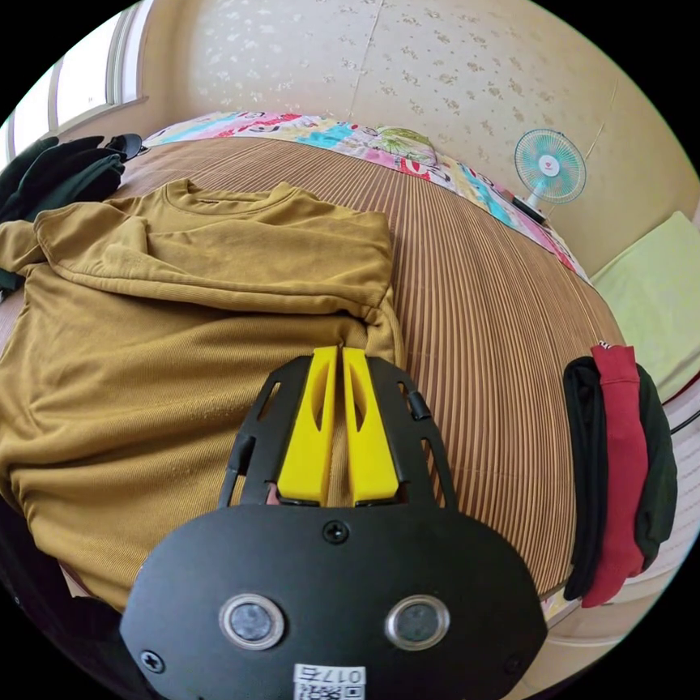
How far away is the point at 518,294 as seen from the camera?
1.294 ft

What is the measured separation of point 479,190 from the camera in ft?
2.871

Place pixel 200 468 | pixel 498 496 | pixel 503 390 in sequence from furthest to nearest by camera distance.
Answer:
pixel 503 390 → pixel 498 496 → pixel 200 468

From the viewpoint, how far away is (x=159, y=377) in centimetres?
14.9

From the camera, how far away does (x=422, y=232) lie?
39.3cm

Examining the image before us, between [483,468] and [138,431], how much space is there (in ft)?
1.020

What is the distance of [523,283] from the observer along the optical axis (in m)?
0.435

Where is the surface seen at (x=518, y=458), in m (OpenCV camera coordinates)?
(0.201, 0.125, 0.208)

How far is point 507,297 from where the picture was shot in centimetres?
36.9

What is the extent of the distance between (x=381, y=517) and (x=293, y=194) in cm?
40.3

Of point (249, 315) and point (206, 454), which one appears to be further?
point (249, 315)

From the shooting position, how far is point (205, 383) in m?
0.163

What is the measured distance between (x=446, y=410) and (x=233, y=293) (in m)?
0.229

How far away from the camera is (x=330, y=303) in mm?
203

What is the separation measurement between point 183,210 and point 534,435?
60.6cm

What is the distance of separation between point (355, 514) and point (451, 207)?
28.76 inches

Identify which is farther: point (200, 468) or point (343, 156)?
point (343, 156)

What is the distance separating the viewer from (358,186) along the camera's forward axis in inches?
17.64

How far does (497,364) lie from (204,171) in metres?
0.714

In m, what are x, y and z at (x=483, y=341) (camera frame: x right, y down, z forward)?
(0.179, -0.012, 0.278)

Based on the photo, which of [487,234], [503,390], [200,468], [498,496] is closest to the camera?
[200,468]

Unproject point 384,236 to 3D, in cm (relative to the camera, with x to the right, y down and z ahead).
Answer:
(4.9, -15.7, 29.5)
